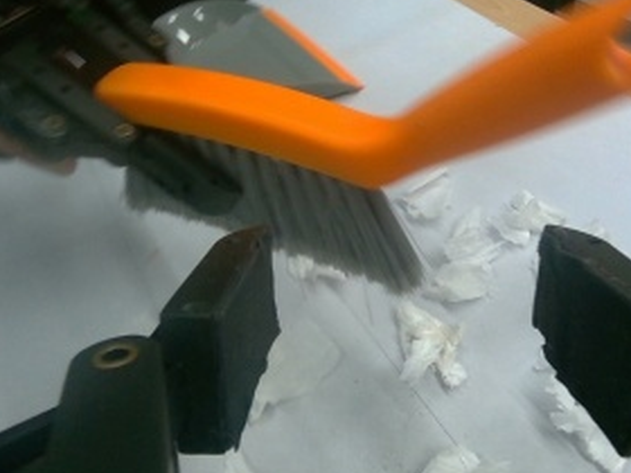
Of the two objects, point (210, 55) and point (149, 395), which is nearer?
point (149, 395)

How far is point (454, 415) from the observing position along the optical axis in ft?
0.753

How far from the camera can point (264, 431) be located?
0.235m

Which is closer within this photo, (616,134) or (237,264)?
(237,264)

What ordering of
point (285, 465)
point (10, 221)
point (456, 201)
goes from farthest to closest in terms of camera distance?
point (10, 221), point (456, 201), point (285, 465)

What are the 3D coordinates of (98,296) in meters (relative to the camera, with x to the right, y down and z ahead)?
(-0.125, 0.035, 0.296)

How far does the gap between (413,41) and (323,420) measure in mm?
358

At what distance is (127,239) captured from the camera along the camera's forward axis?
323 millimetres

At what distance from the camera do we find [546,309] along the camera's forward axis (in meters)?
0.092

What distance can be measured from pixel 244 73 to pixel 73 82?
0.885ft

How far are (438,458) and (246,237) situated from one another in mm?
165

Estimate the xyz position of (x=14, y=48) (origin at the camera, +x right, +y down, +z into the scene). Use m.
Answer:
(-0.102, -0.064, 0.176)

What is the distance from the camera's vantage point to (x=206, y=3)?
19.06 inches

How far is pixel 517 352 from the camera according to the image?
246 millimetres

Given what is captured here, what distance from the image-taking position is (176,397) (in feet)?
0.241

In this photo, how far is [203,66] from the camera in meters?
0.445

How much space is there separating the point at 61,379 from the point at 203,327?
0.761 feet

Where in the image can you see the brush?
(280, 122)
